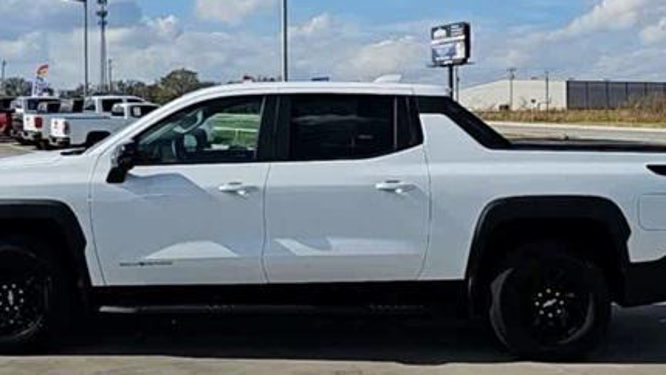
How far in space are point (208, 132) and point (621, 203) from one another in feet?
9.15

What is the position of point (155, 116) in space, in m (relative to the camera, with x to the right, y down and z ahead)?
(-1.20, -0.48, 7.09)

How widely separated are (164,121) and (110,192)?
603 mm

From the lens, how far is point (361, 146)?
705 cm

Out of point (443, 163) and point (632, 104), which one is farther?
point (632, 104)

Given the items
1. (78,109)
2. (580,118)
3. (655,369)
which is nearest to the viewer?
(655,369)

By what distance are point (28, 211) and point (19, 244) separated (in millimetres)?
265

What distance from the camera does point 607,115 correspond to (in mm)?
69788

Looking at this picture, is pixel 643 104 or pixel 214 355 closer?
pixel 214 355

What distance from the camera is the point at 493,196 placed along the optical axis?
688 centimetres

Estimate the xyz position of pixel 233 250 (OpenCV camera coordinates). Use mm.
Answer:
(-657, 412, 6895)

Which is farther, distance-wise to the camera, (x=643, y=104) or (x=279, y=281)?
(x=643, y=104)

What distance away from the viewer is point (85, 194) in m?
6.93

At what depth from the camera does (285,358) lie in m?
7.04

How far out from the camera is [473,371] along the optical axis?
6727mm

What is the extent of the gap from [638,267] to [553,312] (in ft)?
2.07

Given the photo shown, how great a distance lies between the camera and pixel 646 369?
6827 millimetres

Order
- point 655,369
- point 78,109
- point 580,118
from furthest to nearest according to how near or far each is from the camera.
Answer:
point 580,118
point 78,109
point 655,369

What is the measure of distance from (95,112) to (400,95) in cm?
3047

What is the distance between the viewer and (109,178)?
22.7 feet

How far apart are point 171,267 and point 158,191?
51cm

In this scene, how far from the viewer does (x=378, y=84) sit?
7347 mm

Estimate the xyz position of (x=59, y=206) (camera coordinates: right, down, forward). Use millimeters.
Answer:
(-1804, 128, 6916)
